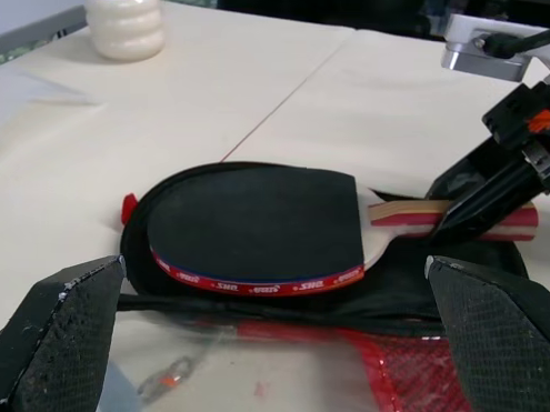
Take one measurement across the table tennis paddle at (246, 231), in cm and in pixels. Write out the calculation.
Physical size: about 18.7 cm
Edge pixels: (148, 231), (429, 231)
Apparent size = 429 - 148 = 281 px
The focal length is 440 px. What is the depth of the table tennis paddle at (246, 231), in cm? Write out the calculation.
Distance from the camera = focal length * physical size / apparent size = 440 * 18.7 / 281 = 29.3 cm
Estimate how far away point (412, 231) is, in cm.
28.0
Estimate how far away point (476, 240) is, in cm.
27.9
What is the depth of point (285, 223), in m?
0.30
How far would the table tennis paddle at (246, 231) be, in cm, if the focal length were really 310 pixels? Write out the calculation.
Distance from the camera = focal length * physical size / apparent size = 310 * 18.7 / 281 = 20.6 cm
